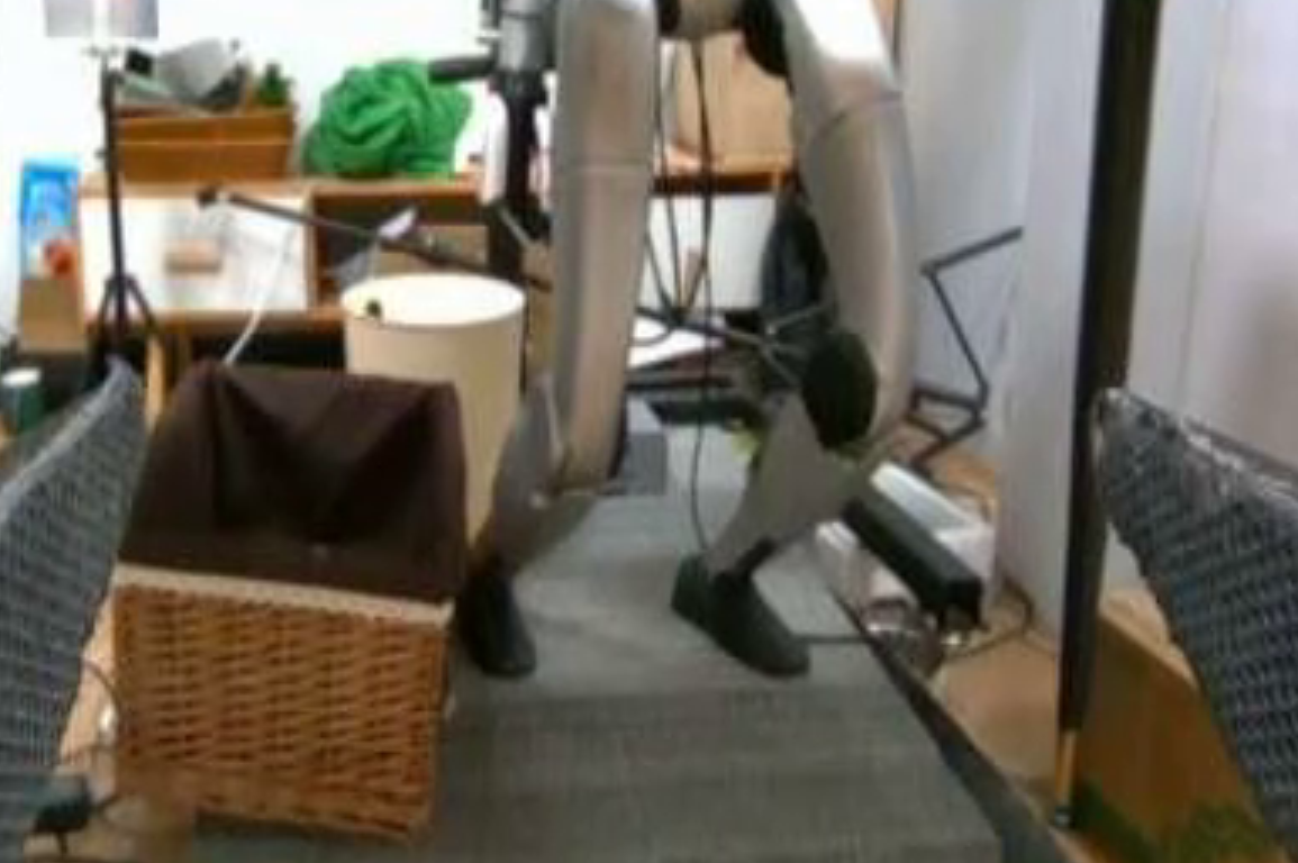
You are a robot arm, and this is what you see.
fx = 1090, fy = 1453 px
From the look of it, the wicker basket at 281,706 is 990 mm from the camera.
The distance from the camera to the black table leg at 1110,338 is 1067 mm.
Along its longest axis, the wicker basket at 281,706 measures 290 mm.
